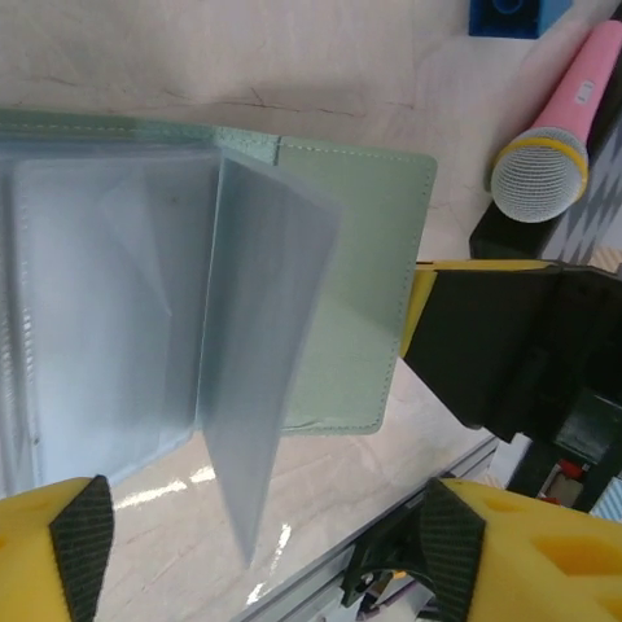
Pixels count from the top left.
Question: Would turning the camera left swing it away from or toward the pink microphone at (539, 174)?
Answer: away from

Question: If the picture were mirrored top-to-bottom, would the blue block at (499, 20) then sit nearer the top edge than the pink microphone?
Answer: no

